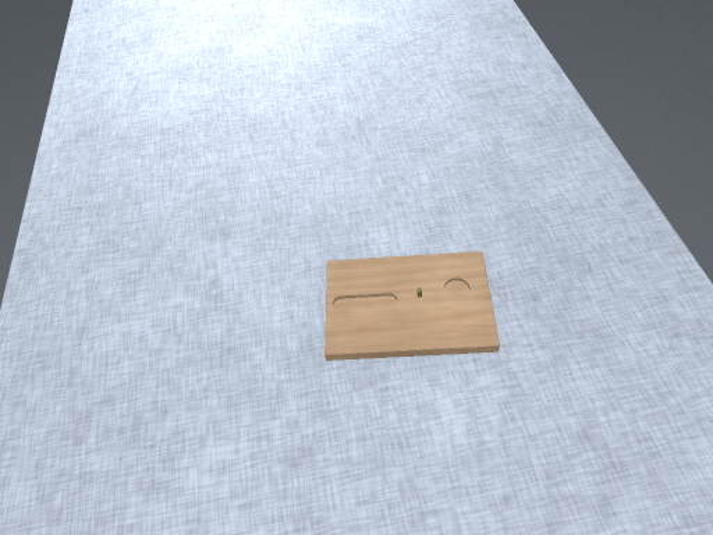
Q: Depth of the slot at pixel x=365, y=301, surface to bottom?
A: Approx. 0.004 m
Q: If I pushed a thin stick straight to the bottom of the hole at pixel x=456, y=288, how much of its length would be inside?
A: Approx. 0.004 m
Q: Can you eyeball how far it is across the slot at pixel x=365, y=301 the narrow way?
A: Approx. 0.014 m
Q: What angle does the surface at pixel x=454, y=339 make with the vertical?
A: Approx. 90°
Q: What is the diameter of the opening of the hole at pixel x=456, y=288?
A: Approx. 0.021 m
